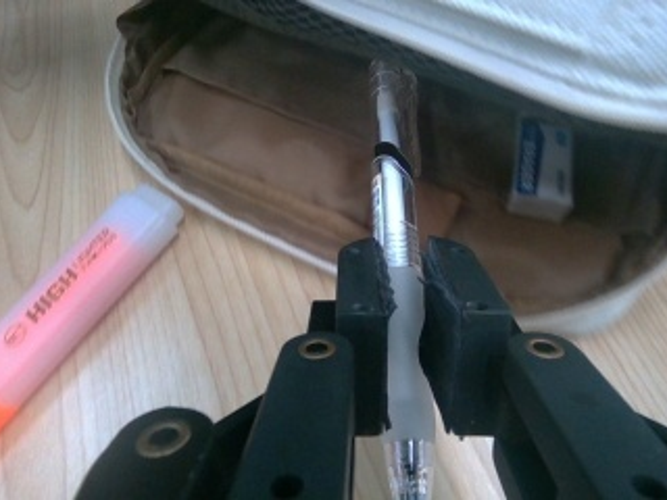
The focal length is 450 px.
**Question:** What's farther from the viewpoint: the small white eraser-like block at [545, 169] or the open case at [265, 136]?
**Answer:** the open case

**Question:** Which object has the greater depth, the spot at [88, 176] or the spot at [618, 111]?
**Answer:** the spot at [88, 176]

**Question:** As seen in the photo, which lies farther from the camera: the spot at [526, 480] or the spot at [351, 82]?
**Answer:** the spot at [351, 82]

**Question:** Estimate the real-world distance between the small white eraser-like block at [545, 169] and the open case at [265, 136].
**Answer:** 4.1 inches

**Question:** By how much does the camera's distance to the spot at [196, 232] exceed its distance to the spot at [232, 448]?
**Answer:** 4.4 inches

